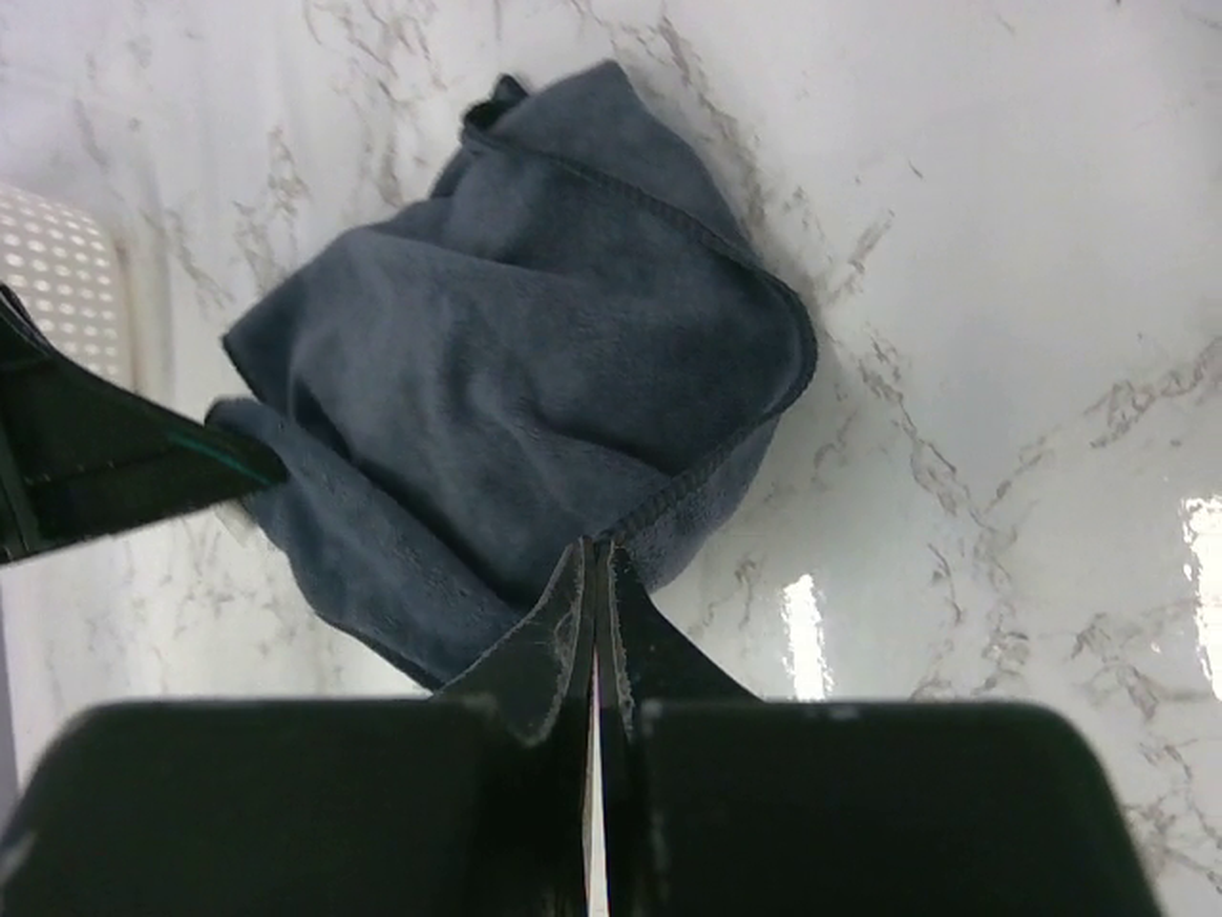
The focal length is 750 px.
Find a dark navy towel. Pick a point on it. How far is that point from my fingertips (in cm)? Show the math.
Where the fingertips would meet: pixel (598, 564), depth ≈ 14.9 cm
Dark navy towel: pixel (527, 363), depth ≈ 24.6 cm
Forward = object depth - fingertip depth = 24.6 - 14.9 = 9.7 cm
Right of the fingertips ≈ -2.4 cm
Down from the fingertips ≈ -5.2 cm
Distance = √(forward² + right² + down²) = √(9.7² + (-2.4)² + (-5.2)²) = 11.3 cm
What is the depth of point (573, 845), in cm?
6.0
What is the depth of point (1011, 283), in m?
0.21
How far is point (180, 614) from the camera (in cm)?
46.1
